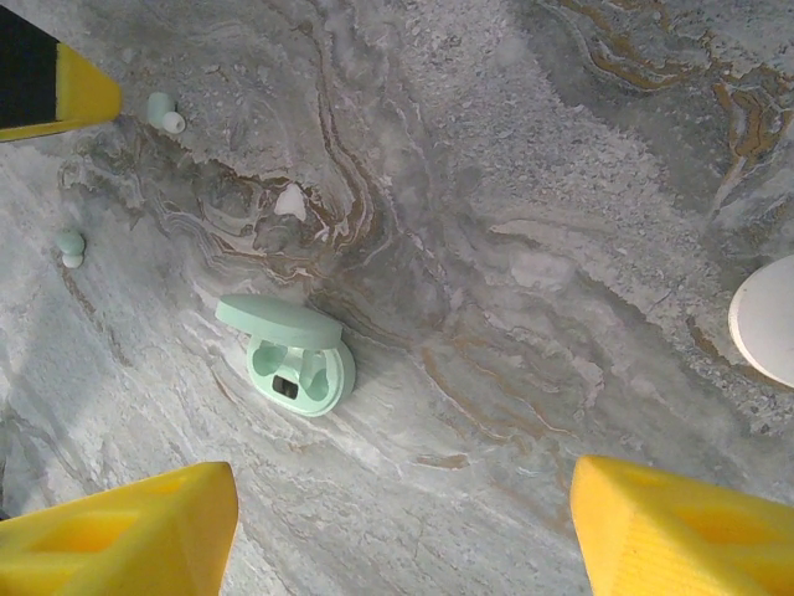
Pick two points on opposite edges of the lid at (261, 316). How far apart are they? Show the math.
Real span ≈ 5.4 cm
Endpoints: (219, 303), (340, 341)
Span in the image = √((340 - 219)² + (341 - 303)²) = 127 px
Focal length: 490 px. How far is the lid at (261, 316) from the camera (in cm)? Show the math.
Depth = focal length · real span / span in the image = 490 · 5.4 / 127 = 20.8 cm
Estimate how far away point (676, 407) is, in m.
0.171
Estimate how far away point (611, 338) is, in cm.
18.2
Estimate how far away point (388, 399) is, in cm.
22.6
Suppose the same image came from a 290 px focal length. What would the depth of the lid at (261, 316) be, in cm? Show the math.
Depth = focal length · real span / span in the image = 290 · 5.4 / 127 = 12.3 cm
